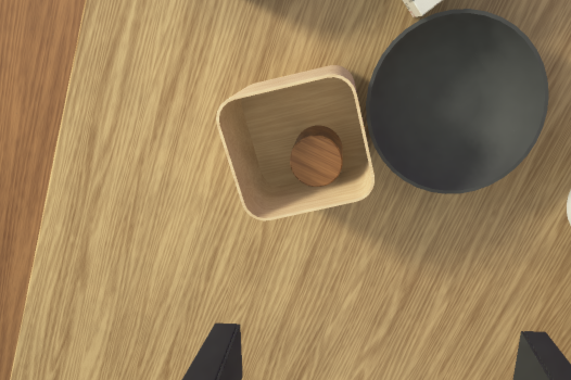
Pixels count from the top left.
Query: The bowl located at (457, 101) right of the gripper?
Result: yes
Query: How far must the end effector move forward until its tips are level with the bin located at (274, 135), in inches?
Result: 13.6
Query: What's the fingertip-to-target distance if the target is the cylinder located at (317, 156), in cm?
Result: 30.2
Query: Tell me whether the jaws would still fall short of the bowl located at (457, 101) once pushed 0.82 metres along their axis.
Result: no
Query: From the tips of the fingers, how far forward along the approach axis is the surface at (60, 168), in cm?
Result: 34.7
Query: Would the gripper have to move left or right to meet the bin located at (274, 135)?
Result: left
